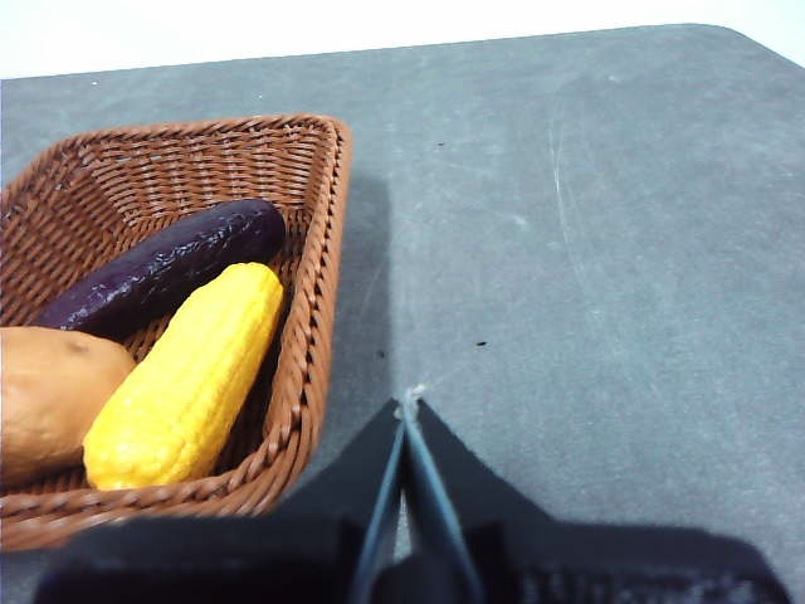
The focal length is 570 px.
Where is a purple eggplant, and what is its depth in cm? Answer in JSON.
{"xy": [165, 267], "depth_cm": 28.8}
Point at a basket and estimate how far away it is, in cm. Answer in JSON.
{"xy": [316, 252], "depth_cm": 25.9}
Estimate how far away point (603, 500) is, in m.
0.23
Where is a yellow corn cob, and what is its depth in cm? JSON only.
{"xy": [190, 379], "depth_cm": 21.5}
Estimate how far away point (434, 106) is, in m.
0.54
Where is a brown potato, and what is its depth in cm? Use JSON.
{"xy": [44, 397], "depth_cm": 20.2}
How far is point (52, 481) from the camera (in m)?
0.22
